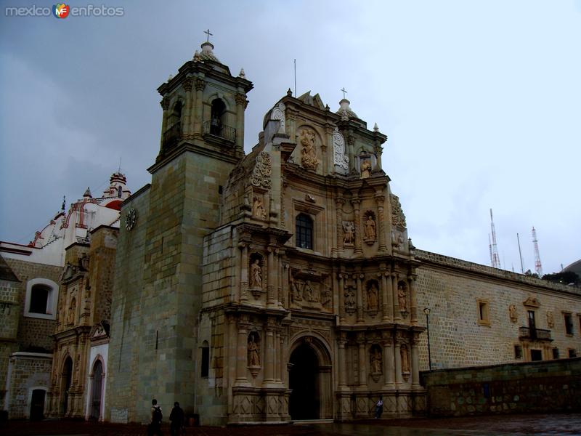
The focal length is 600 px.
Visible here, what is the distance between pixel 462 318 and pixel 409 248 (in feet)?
22.6

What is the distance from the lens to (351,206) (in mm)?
26875

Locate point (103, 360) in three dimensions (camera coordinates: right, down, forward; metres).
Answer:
(-8.64, 6.56, 27.58)

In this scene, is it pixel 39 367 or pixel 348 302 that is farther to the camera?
pixel 39 367

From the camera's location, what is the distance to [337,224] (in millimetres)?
26344

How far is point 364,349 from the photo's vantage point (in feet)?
81.5

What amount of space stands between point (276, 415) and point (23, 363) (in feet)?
60.5

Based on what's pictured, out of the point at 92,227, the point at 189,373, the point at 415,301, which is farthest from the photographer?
the point at 92,227

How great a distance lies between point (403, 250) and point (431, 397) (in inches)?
249

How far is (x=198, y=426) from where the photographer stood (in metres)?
20.3

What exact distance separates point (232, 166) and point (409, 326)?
395 inches

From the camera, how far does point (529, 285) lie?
3616cm

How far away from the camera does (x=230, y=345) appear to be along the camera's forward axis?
66.9ft

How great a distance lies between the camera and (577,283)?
6388 centimetres

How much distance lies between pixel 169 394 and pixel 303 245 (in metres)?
8.17

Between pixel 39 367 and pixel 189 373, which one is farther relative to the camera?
pixel 39 367

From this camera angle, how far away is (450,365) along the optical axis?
97.2ft

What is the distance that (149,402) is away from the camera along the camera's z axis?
22625 mm

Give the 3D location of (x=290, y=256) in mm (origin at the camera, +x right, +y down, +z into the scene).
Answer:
(-15, 1542, 24141)

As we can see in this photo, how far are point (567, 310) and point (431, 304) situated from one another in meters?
14.3

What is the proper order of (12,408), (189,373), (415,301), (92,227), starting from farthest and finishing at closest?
(92,227) > (12,408) > (415,301) > (189,373)

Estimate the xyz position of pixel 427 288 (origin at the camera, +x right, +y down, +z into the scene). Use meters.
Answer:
(6.87, 3.52, 29.95)

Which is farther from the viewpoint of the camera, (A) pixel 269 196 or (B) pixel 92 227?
(B) pixel 92 227
